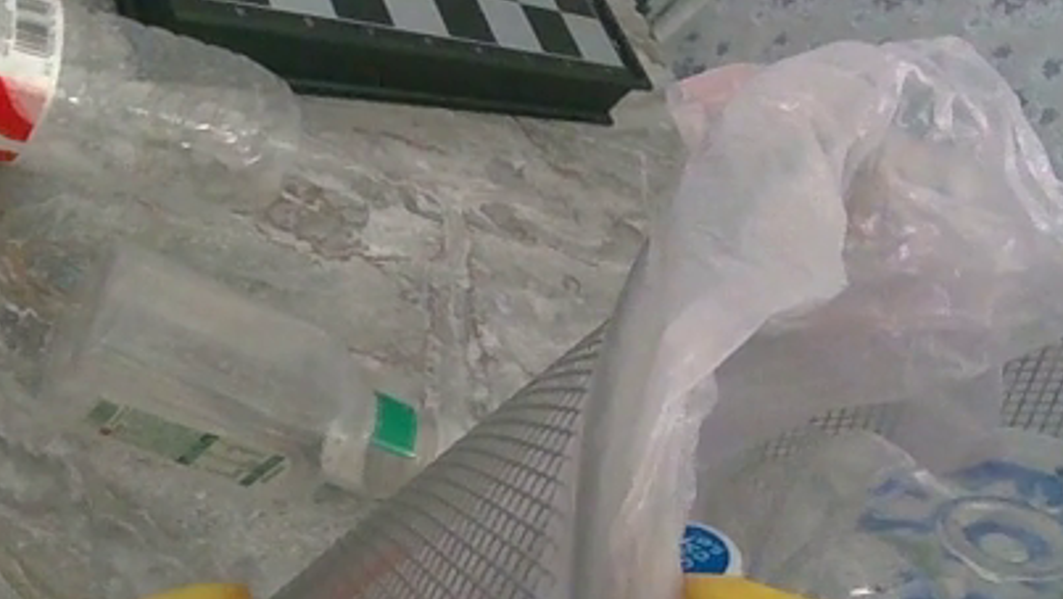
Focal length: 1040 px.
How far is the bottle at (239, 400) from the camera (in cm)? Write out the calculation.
Actual size ≈ 6.2 cm
Edges: (215, 474), (269, 309)
Size in pixels = √((269 − 215)² + (474 − 309)²) = 174 px
Depth = focal length × actual size ÷ size in pixels = 1040 × 6.2 ÷ 174 = 37.1 cm
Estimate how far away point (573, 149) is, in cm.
67.9
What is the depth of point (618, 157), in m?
0.708
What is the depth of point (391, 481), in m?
0.408
